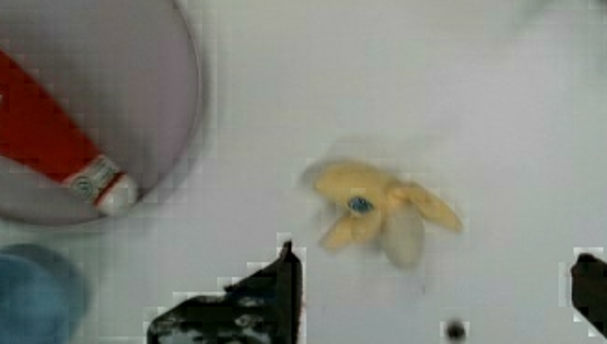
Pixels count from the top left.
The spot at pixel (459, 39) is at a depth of 50.8 centimeters.
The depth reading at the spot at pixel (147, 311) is 50.4 centimeters.
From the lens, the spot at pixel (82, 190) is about 47.2 centimeters away.
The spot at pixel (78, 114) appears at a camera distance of 49.2 centimeters.
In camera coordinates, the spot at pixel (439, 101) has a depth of 50.5 centimeters.
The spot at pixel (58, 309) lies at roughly 50.0 centimeters from the camera.
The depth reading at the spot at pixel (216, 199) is 50.9 centimeters.
